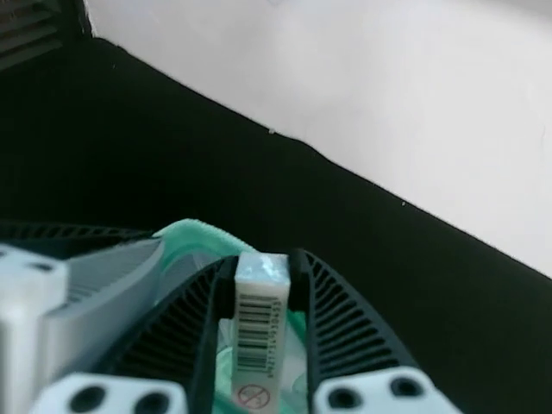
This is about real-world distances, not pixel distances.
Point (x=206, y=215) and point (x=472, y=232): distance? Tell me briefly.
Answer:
About 272 millimetres apart.
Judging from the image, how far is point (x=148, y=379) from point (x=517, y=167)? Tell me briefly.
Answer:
It comes to 342 millimetres.
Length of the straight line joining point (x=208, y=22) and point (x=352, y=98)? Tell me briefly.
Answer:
That's roughly 175 millimetres.
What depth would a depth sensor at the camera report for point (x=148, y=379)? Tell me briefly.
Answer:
Close to 80 millimetres.
